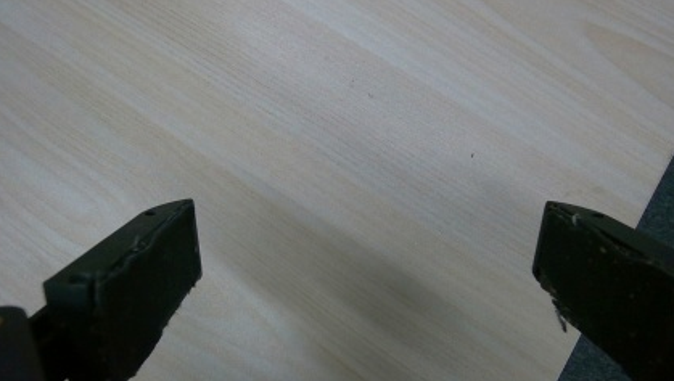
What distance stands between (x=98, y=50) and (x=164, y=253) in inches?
5.42

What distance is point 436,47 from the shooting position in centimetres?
15.9

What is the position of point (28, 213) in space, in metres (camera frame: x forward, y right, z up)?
(0.148, -0.132, -0.010)

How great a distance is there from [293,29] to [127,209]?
10.8 cm

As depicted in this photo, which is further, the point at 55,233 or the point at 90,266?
the point at 55,233

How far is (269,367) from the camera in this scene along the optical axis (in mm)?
136

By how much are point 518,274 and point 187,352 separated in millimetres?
136

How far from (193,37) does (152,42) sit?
20 millimetres

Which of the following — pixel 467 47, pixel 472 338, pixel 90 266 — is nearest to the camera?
pixel 90 266

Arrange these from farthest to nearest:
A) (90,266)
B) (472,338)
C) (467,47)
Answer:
1. (467,47)
2. (472,338)
3. (90,266)

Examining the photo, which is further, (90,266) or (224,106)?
(224,106)

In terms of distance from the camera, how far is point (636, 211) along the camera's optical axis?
14.5 centimetres

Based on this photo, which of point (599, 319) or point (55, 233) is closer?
point (599, 319)

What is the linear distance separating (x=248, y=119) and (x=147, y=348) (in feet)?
0.344

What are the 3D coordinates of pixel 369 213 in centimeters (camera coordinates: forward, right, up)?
(14.6, 1.3, -0.9)

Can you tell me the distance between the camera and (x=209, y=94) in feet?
0.513

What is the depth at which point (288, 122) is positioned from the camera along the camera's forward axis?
15.3cm

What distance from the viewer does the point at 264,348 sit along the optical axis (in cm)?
13.7

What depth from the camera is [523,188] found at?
14.7 centimetres

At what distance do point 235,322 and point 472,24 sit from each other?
0.167 m

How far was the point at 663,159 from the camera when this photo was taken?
0.149 meters

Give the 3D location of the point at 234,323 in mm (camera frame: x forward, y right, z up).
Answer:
(139, -41, -53)

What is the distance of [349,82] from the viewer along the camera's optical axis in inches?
6.16
